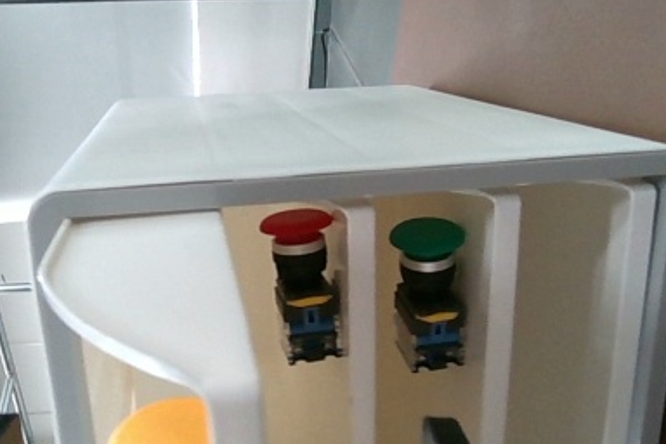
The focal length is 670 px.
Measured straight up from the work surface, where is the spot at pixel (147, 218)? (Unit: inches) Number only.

9.8

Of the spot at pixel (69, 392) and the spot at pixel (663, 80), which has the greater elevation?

spot at pixel (69, 392)

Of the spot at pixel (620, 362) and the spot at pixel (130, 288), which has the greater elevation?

spot at pixel (130, 288)

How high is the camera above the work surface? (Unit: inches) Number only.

9.3

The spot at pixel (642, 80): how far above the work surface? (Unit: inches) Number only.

0.0

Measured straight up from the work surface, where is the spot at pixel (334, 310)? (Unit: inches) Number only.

6.2

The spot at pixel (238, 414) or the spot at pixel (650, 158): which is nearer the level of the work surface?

spot at pixel (650, 158)

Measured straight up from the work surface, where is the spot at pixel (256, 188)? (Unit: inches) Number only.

8.1

